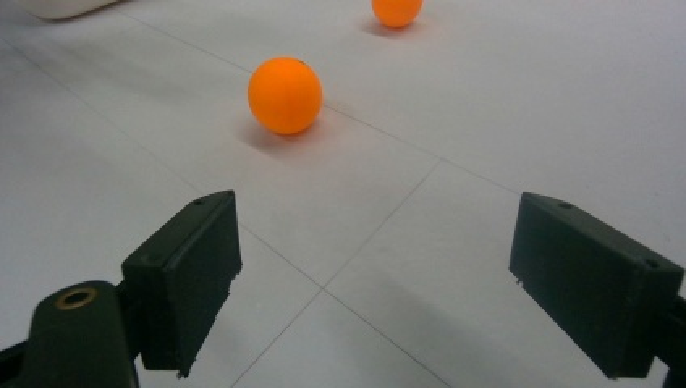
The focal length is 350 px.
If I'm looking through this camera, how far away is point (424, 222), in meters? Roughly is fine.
Its depth is about 0.16 meters.
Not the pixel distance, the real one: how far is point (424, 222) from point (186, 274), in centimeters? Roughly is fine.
I get 11 centimeters.
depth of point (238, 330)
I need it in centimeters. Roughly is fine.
13 centimeters, roughly.
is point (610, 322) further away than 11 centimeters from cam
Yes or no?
No.
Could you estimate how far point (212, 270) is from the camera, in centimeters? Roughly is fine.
Approximately 8 centimeters.
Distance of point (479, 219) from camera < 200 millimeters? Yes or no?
Yes.
